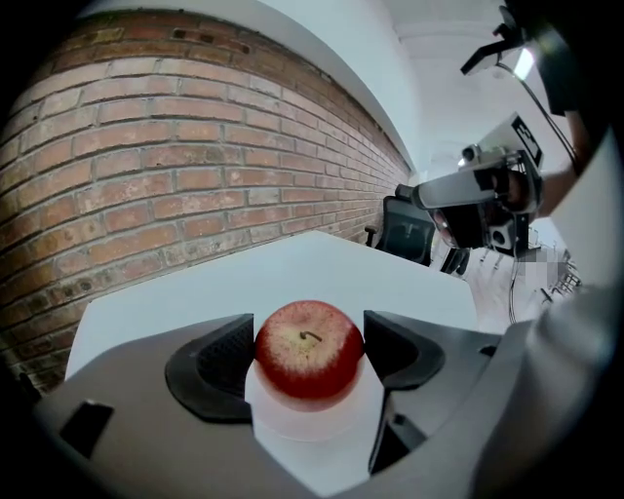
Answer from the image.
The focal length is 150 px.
> Let me know the depth of the surface at [289, 201].
A) 501mm
B) 716mm
A) 501mm
> How far from the camera would you say the surface at [232, 167] is?
A) 214mm
B) 327mm
B) 327mm
> Judging by depth only, is the surface at [408, 194] nearer to the viewer than the surface at [350, 124]?
A) No
B) Yes
A) No
> Say the depth of the surface at [401, 199].
A) 3789mm
B) 1115mm
C) 2520mm
D) 1676mm
B) 1115mm
> The surface at [300, 281] — depth?
A) 150mm
B) 317mm
B) 317mm
> From the camera, how far is the surface at [382, 160]?
A) 1069mm
B) 1730mm
A) 1069mm
> Work out how far the surface at [289, 201] is from the surface at [350, 124].
A) 572mm
B) 160mm
C) 302mm
D) 84mm
A) 572mm
